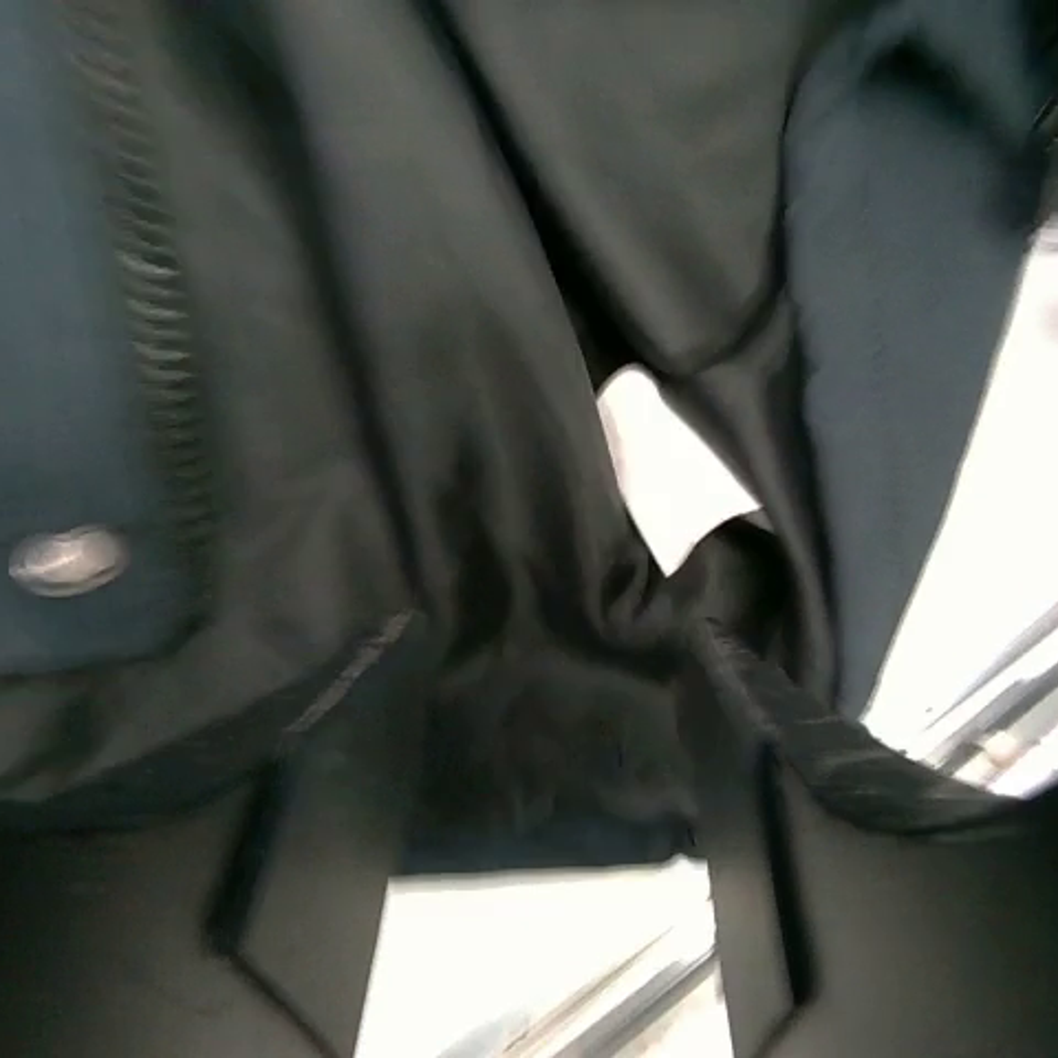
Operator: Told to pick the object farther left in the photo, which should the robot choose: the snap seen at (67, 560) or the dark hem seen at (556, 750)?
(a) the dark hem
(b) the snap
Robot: b
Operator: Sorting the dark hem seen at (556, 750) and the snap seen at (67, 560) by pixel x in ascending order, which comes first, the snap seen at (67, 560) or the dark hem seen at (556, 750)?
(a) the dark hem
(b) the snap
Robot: b
